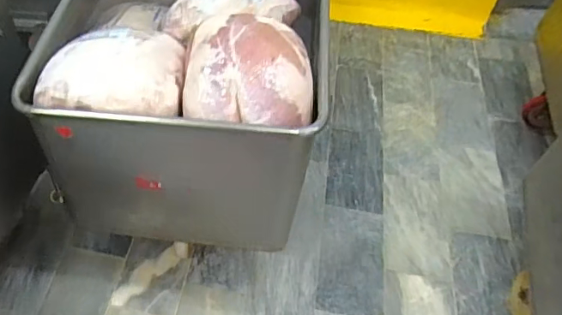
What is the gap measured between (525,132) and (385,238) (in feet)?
2.487

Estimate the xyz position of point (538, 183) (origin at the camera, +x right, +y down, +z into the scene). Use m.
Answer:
(0.663, 0.076, 1.419)

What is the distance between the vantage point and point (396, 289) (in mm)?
1524

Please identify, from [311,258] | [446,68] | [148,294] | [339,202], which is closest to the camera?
[148,294]

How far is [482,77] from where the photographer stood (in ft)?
7.342

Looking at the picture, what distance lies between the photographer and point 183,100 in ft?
3.248

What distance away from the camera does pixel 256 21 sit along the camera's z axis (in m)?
1.027

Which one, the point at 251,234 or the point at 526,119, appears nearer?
the point at 251,234

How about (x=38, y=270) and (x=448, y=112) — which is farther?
(x=448, y=112)

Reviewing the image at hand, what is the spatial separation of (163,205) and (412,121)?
1.172m

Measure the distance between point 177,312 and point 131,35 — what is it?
0.816m

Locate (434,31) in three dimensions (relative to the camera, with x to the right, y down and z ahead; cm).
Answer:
(68.9, -58.3, 246.8)

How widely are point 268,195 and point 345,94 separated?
1050mm

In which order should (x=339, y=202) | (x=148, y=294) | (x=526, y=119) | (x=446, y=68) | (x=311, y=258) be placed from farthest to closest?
(x=446, y=68)
(x=526, y=119)
(x=339, y=202)
(x=311, y=258)
(x=148, y=294)

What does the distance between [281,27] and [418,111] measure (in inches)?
45.54

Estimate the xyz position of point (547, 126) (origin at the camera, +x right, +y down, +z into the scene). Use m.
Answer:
(0.889, -0.098, 1.859)

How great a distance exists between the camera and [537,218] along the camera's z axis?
4.489ft

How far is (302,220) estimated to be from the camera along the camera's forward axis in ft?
5.414

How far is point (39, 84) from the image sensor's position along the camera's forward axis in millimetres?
952

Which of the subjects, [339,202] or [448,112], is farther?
[448,112]

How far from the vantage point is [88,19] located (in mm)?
1287

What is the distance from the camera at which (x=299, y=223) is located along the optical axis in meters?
1.639

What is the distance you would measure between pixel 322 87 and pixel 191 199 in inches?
16.44
